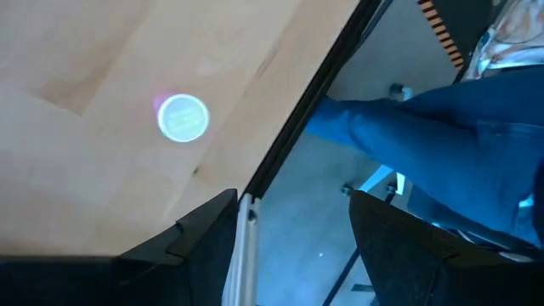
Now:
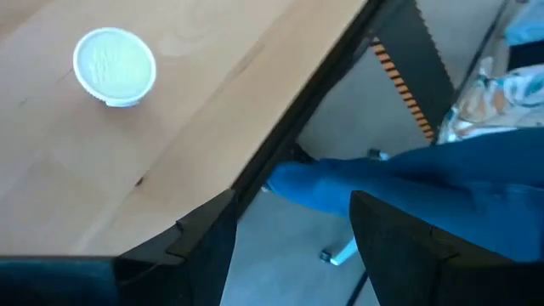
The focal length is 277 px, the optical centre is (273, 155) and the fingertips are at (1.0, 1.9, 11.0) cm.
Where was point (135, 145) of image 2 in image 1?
[189, 146]
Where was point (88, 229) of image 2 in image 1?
[166, 206]
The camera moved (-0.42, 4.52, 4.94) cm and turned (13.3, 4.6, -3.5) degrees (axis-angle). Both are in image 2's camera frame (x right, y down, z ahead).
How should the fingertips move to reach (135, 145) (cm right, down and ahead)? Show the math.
In image 1: (189, 146)
Lens distortion: small
Without the rotation = (189, 146) rotated by (-13.3, -4.6, 3.5) degrees = (161, 206)
Disparity in y = 206 - 145 = 61 px
Pixels from centre = 206 - 155 = 51 px
Depth = (focal length * move down - pixels from centre * move ahead) / disparity = (277 * 4.52 - 51 * 4.94) / 61 = (1252.04 - 251.94) / 61 = 1000.1 / 61 = 16.4 cm
Right of the camera = (x - centre x) * depth / focal length = (135 - 273) * 16.4 / 277 = -8.2 cm
Down from the camera = (y - centre y) * depth / focal length = (145 - 155) * 16.4 / 277 = -0.6 cm
From the fingertips = (right, down, depth) - fingertips = (-8.2, -0.6, 16.4) - (1.0, 1.9, 11.0) = (-9.2, -2.5, 5.4) cm
Would closing now pinch that exact spot? no
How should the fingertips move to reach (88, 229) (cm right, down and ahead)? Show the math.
In image 1: (166, 206)
Lens distortion: small
Without the rotation = (166, 206) rotated by (-13.3, -4.6, 3.5) degrees = (125, 272)
Disparity in y = 272 - 229 = 43 px
Pixels from centre = 272 - 155 = 117 px
Depth = (focal length * move down - pixels from centre * move ahead) / disparity = (277 * 4.52 - 117 * 4.94) / 43 = (1252.04 - 577.98) / 43 = 674.06 / 43 = 15.7 cm
Right of the camera ~ -10.7 cm
Down from the camera ~ 4.2 cm
From the fingertips = (right, down, depth) - fingertips = (-10.7, 4.2, 15.7) - (1.0, 1.9, 11.0) = (-11.7, 2.3, 4.7) cm
Would closing now pinch that exact spot? no
